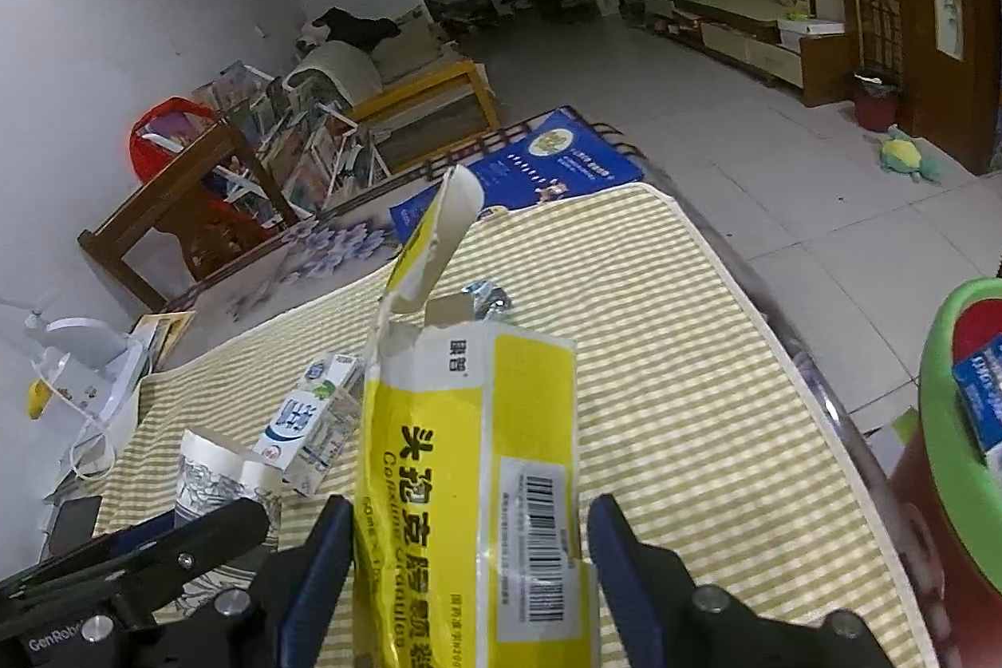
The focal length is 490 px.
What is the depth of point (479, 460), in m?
0.112
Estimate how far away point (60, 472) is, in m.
0.542
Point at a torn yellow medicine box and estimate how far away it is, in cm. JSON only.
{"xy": [476, 559], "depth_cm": 10.4}
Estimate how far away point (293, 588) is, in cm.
8.3
